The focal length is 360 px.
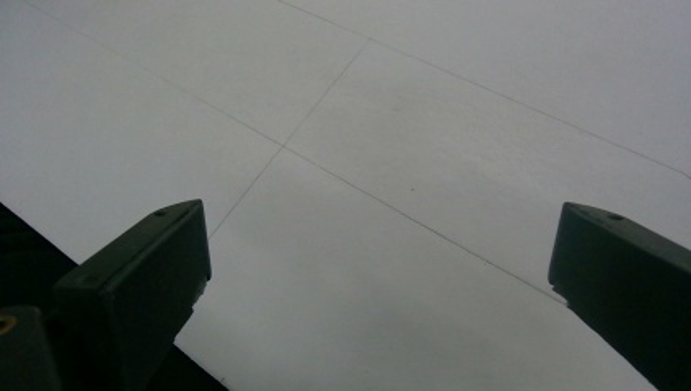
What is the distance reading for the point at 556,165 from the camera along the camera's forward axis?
0.184 m

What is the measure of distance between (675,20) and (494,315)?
0.217 m

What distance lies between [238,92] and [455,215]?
0.477 feet

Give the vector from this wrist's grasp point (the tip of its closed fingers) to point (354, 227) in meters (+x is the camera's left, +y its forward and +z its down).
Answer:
(0.004, 0.066, 0.010)

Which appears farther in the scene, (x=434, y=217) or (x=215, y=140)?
(x=215, y=140)

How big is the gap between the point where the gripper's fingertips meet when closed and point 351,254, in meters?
0.065

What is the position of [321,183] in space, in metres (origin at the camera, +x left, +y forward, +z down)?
(0.012, 0.188, -0.006)

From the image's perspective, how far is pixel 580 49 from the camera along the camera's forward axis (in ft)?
0.695

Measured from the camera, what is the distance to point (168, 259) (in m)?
0.071

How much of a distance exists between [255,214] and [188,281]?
0.345 ft

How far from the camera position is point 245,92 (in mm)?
215

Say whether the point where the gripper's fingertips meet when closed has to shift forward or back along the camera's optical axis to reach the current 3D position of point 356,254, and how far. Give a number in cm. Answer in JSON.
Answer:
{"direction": "forward", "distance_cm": 6.0}

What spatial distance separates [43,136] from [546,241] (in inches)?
11.26

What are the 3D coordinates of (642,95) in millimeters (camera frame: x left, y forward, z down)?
(-167, 197, -56)

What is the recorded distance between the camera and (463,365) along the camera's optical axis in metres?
0.152

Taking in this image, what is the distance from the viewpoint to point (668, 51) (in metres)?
0.207

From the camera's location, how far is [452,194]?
18.2 cm

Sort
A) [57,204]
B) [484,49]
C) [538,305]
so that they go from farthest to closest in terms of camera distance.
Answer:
[484,49]
[57,204]
[538,305]

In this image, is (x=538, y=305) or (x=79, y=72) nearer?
(x=538, y=305)

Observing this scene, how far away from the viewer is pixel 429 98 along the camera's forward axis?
0.205 metres

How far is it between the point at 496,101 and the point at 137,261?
19.7 cm

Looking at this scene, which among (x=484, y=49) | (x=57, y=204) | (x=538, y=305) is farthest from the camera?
(x=484, y=49)

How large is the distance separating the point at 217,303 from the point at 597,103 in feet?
0.749

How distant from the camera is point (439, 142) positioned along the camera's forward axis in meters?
0.194

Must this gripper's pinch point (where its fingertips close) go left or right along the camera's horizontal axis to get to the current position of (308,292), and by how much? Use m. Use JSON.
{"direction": "left", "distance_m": 0.026}

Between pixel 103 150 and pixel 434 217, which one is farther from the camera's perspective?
pixel 103 150

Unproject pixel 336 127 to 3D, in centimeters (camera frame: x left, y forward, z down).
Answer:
(0.5, 20.1, -3.8)
